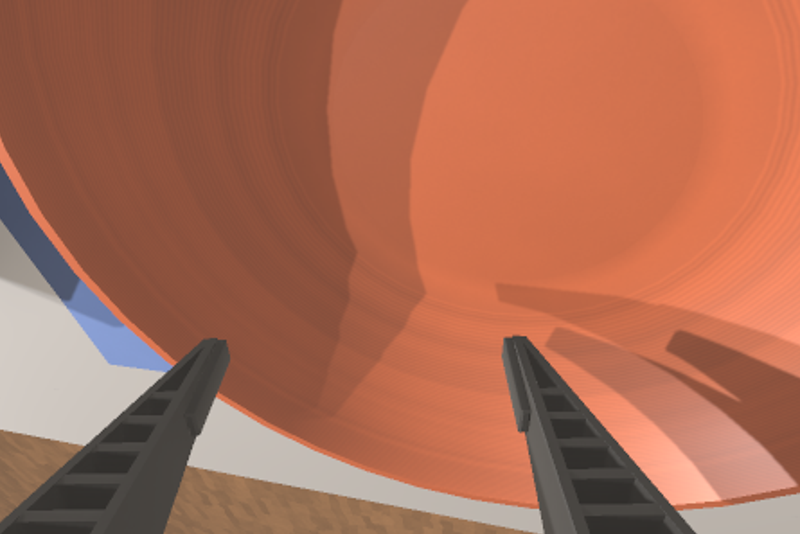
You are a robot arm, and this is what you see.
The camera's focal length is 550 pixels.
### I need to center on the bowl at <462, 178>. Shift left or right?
right

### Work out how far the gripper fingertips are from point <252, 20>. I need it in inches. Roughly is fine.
3 inches

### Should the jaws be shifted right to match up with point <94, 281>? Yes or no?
no

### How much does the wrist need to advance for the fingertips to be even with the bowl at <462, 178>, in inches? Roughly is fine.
1 inch

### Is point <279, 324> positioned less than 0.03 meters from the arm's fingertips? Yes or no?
no

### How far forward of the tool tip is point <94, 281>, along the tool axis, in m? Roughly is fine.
0.01 meters

